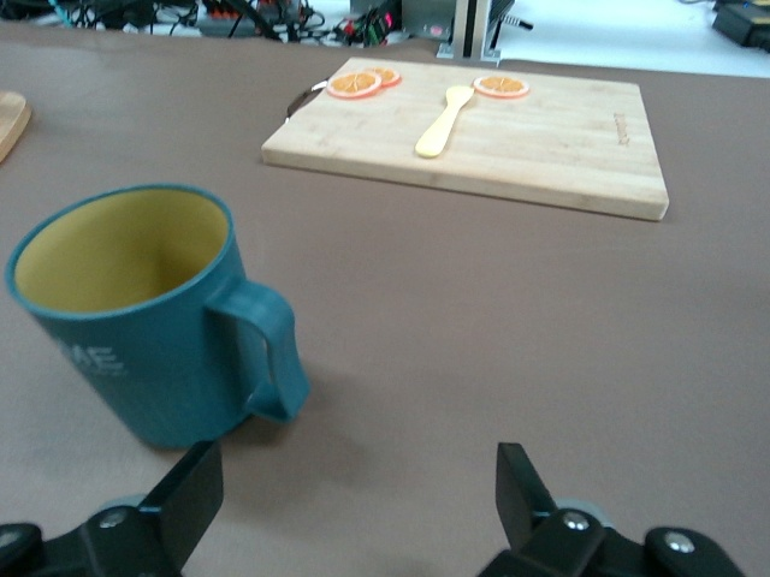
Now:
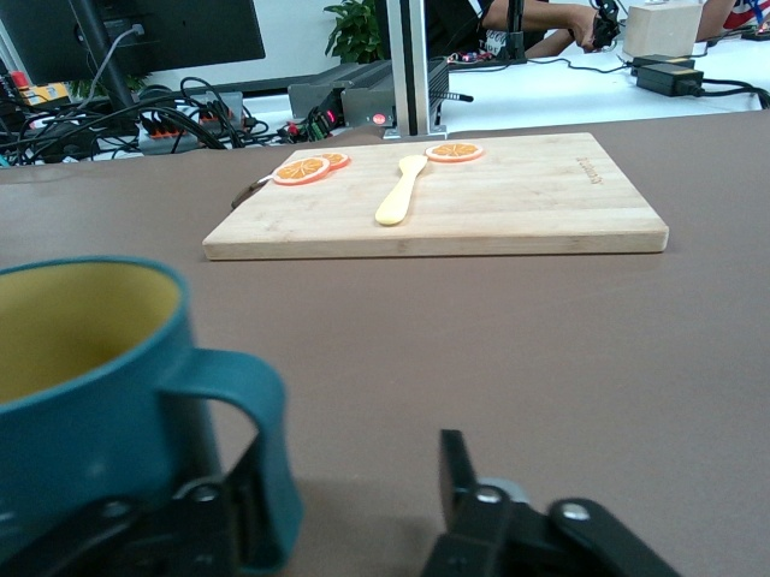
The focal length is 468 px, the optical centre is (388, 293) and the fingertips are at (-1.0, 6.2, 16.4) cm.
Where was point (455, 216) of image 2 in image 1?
[486, 158]
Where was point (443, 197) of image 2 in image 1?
[479, 136]
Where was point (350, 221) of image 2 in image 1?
[393, 147]
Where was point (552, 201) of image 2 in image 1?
[576, 156]
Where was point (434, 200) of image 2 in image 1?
[471, 137]
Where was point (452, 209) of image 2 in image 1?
[485, 150]
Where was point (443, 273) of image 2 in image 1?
[465, 209]
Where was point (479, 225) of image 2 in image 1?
[505, 170]
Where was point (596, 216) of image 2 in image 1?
[610, 179]
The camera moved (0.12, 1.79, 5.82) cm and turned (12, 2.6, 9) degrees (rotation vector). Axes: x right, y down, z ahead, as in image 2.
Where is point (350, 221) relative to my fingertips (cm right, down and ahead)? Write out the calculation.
Match in image 1: (393, 147)
Lens distortion: small
Corrected for the turn = (393, 147) rotated by (-12, -2.6, -9) degrees = (358, 251)
Shift in y = 251 - 221 = 30 px
Pixels from centre = 251 - 293 = -42 px
Depth = (focal length * move down - pixels from centre * move ahead) / shift = (468 * 1.79 - (-42) * 5.82) / 30 = (837.72 - (-244.44)) / 30 = 1082.16 / 30 = 36.1 cm
Right of the camera = (x - centre x) * depth / focal length = (350 - 388) * 36.1 / 468 = -2.9 cm
Down from the camera = (y - centre y) * depth / focal length = (221 - 293) * 36.1 / 468 = -5.6 cm
Offset = (right, down, depth) - fingertips = (-2.9, -5.6, 36.1) - (-1.0, 6.2, 16.4) = (-1.9, -11.8, 19.7) cm
If I closed now, would that point be between the fingertips? no
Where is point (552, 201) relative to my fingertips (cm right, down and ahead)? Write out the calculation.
Match in image 1: (576, 156)
Lens distortion: small
Corrected for the turn = (576, 156) rotated by (-12, -2.6, -9) degrees = (530, 234)
Shift in y = 234 - 201 = 33 px
Pixels from centre = 234 - 293 = -59 px
Depth = (focal length * move down - pixels from centre * move ahead) / shift = (468 * 1.79 - (-59) * 5.82) / 33 = (837.72 - (-343.38)) / 33 = 1181.1 / 33 = 35.8 cm
Right of the camera = (x - centre x) * depth / focal length = (552 - 388) * 35.8 / 468 = 12.5 cm
Down from the camera = (y - centre y) * depth / focal length = (201 - 293) * 35.8 / 468 = -7.0 cm
Offset = (right, down, depth) - fingertips = (12.5, -7.0, 35.8) - (-1.0, 6.2, 16.4) = (13.5, -13.2, 19.4) cm
If I closed now, would that point be between the fingertips? no
